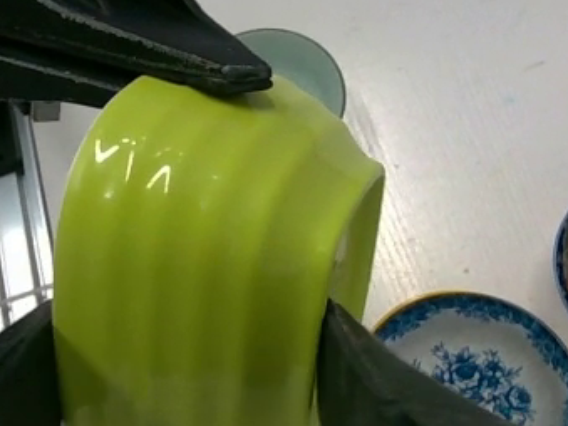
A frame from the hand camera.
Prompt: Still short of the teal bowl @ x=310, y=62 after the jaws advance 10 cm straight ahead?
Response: yep

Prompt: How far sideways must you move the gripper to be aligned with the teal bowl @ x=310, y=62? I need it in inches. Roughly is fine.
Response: right by 3

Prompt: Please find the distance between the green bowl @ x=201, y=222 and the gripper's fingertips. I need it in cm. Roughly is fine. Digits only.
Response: 4

